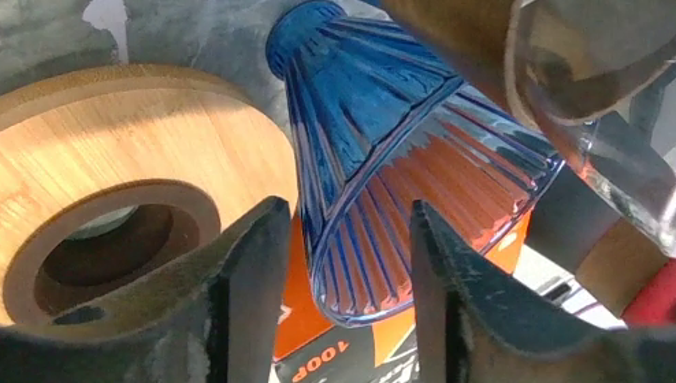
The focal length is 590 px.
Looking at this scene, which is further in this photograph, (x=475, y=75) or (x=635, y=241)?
(x=635, y=241)

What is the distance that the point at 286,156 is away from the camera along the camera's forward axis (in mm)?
188

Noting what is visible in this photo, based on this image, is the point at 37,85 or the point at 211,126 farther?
the point at 211,126

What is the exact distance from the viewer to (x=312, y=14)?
18.3 cm

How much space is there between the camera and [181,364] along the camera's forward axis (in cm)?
7.0

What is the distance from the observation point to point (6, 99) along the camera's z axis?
134 mm

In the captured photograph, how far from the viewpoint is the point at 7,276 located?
15.5cm

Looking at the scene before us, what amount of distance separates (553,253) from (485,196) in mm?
156

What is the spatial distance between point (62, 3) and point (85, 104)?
1.11 inches

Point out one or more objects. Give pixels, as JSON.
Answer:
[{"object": "blue dripper", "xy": [411, 130]}]

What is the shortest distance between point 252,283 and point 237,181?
0.252 ft

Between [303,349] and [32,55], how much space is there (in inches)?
5.39

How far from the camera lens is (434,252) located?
0.10 metres

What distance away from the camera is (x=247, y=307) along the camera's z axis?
0.10m

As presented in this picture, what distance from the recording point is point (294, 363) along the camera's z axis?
0.23m

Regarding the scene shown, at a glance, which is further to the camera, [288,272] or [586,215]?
[586,215]

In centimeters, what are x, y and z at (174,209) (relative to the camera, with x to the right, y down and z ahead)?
(-5.0, 0.5, 18.6)

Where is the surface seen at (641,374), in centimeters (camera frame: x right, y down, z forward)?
(1.7, 1.0, 3.2)
